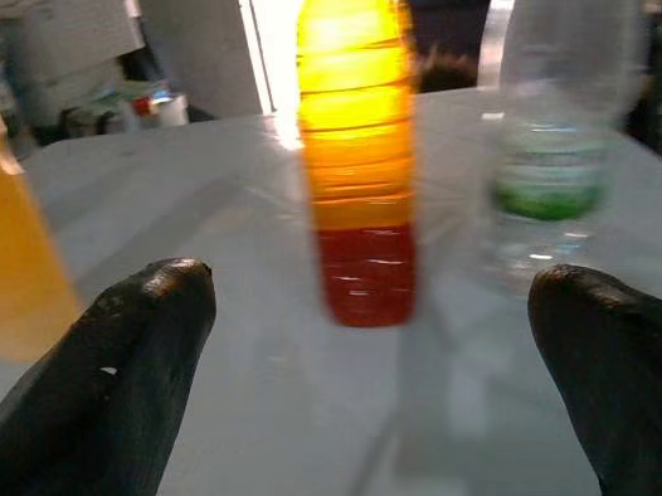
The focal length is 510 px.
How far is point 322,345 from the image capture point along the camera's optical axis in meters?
0.27

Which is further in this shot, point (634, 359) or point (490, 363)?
point (490, 363)

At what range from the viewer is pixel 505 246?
0.899ft

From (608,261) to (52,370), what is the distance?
0.31m

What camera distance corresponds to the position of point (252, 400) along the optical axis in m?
0.24

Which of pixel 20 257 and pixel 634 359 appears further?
pixel 20 257

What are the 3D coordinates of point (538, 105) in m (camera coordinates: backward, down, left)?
(-0.234, -0.066, -0.095)

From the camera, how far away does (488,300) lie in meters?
0.28

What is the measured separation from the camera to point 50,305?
0.959 ft

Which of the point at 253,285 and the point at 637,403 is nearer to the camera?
the point at 637,403

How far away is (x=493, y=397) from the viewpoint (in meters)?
0.22

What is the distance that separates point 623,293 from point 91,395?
7.4 centimetres

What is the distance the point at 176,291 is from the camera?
0.271ft

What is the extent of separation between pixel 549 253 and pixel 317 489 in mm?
161

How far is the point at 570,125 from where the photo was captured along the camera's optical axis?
230 mm

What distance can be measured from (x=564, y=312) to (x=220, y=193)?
1.454ft

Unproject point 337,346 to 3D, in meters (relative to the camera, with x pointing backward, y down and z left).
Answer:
(-0.269, 0.052, -0.004)

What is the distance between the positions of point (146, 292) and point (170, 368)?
0.01 m

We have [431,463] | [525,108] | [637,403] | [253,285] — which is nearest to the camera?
[637,403]

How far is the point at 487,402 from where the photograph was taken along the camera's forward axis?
219 mm

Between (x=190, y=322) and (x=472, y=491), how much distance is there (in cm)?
14.4

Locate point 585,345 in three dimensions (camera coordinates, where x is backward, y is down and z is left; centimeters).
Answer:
(-8.1, 1.6, -4.1)

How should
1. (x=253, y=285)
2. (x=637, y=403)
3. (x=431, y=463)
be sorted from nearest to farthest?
(x=637, y=403), (x=431, y=463), (x=253, y=285)
